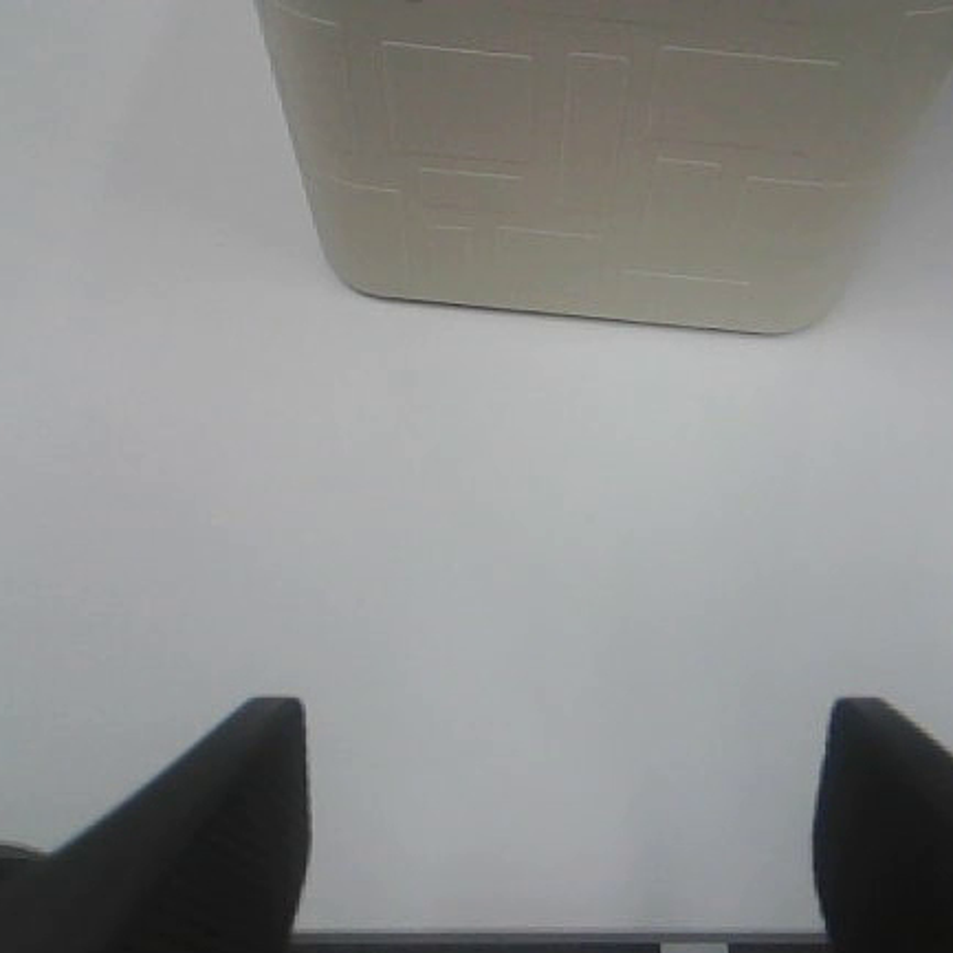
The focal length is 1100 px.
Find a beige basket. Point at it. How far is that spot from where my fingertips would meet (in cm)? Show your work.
Where the fingertips would meet: pixel (565, 776), depth ≈ 12.0 cm
Beige basket: pixel (619, 159), depth ≈ 37.5 cm
Ahead = object depth − fingertip depth = 37.5 − 12.0 = 25.5 cm
Right of the fingertips ≈ 1.9 cm
Down from the fingertips ≈ -14.4 cm
Distance = √(ahead² + right² + down²) = √(25.5² + 1.9² + (-14.4)²) = 29.3 cm
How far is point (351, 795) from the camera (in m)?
0.351
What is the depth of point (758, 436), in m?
0.435
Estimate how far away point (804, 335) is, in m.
0.464
